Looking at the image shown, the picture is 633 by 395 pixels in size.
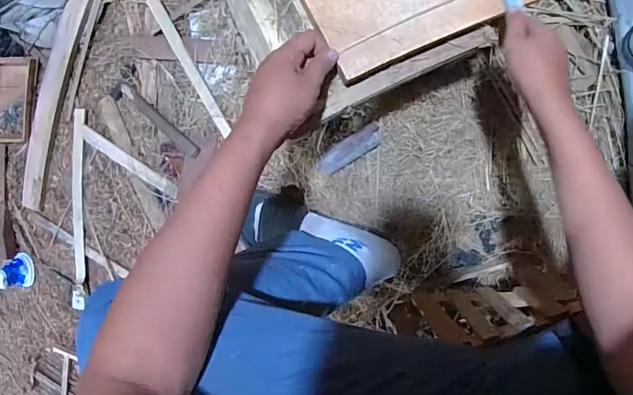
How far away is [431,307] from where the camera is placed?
2.169 ft

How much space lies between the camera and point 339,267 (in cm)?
61.0

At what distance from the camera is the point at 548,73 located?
1.338ft

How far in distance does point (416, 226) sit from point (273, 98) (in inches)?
17.19

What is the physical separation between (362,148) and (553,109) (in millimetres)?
363

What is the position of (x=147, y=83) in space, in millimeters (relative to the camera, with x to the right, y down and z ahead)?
(-317, -204, 768)

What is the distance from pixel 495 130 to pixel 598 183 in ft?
1.41

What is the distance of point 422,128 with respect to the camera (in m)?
0.72

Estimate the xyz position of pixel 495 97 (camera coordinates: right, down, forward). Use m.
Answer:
(0.309, -0.180, 0.731)

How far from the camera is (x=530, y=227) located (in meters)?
0.78

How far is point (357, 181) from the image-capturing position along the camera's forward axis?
2.450 feet

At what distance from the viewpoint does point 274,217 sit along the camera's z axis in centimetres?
76.7

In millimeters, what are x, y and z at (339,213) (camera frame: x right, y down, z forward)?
(39, 26, 752)

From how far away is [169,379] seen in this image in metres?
0.29

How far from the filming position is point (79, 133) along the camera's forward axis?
30.16 inches
